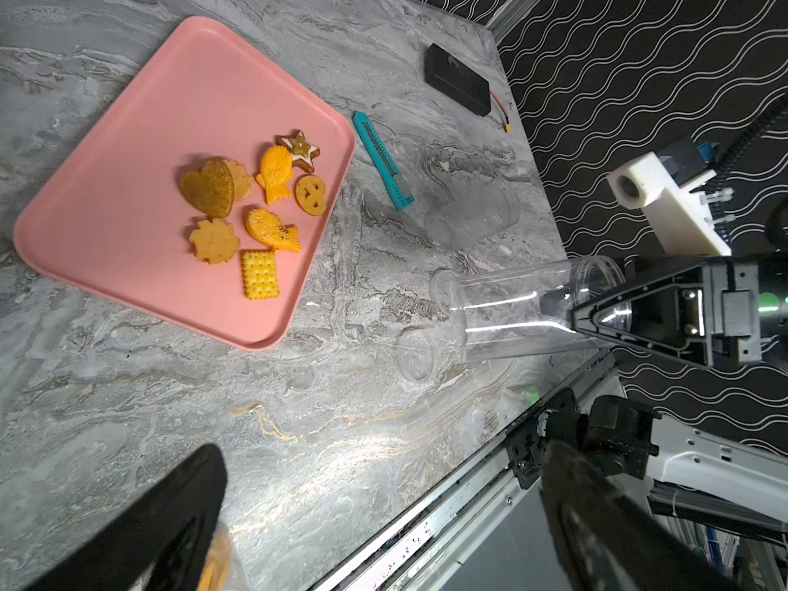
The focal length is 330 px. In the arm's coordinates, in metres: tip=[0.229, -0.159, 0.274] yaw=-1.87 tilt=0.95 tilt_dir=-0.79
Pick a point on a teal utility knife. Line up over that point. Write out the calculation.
Teal utility knife: at (401, 193)
Where the gripper would land: (228, 422)
Offset right in the picture ≈ 0.184 m
Offset up in the picture ≈ 0.278 m
Picture right, in the arm's axes = (cos(yaw), sin(yaw)) = (cos(-1.87), sin(-1.87)) = (-0.295, -0.956)
Picture up, in the arm's axes = (-sin(yaw), cos(yaw)) = (0.956, -0.295)
Move = offset right × picture right + offset up × picture up = 0.184 × (-0.295, -0.956) + 0.278 × (0.956, -0.295) = (0.211, -0.258) m
Goal = tip + move = (0.229, -0.159) + (0.211, -0.258) = (0.440, -0.417) m
Distance to move = √(0.211² + (-0.258)²) = 0.333 m
Lined up before moving (within 0.02 m)? 0.333 ≥ 0.02, so no
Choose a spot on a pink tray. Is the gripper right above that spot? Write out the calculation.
Pink tray: at (105, 224)
Where the gripper would land: (228, 422)
Offset right in the picture ≈ -0.120 m
Offset up in the picture ≈ 0.150 m
Picture right, in the arm's axes = (cos(yaw), sin(yaw)) = (cos(-1.87), sin(-1.87)) = (-0.295, -0.956)
Picture up, in the arm's axes = (-sin(yaw), cos(yaw)) = (0.956, -0.295)
Move = offset right × picture right + offset up × picture up = -0.120 × (-0.295, -0.956) + 0.150 × (0.956, -0.295) = (0.179, 0.070) m
Goal = tip + move = (0.229, -0.159) + (0.179, 0.070) = (0.408, -0.089) m
Distance to move = √(0.179² + 0.070²) = 0.192 m
Lined up (within 0.02 m)? 0.192 ≥ 0.02, so no
